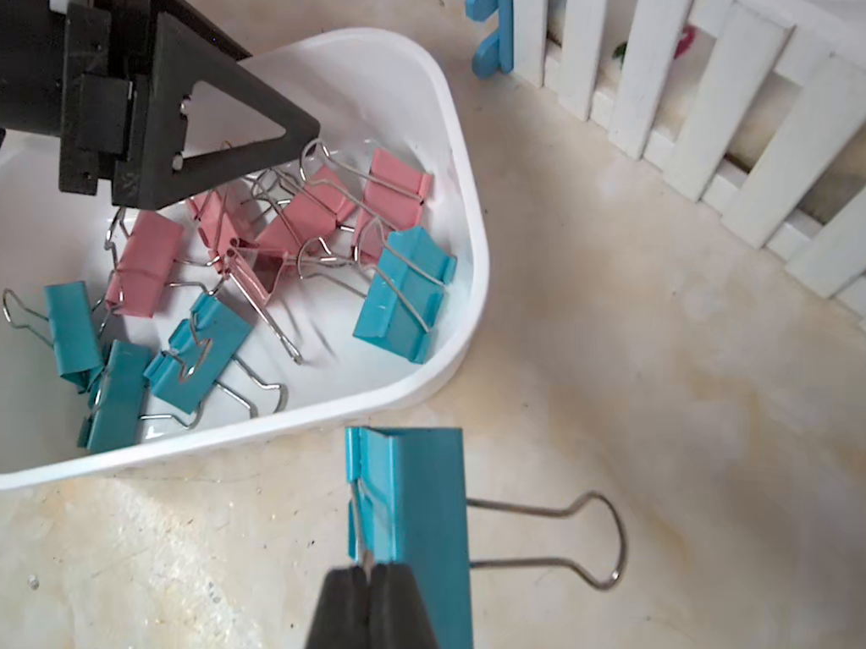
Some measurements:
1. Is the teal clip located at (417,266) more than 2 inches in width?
nope
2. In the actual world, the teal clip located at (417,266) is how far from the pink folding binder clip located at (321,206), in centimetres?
6.3 centimetres
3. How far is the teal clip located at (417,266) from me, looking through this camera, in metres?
0.258 metres
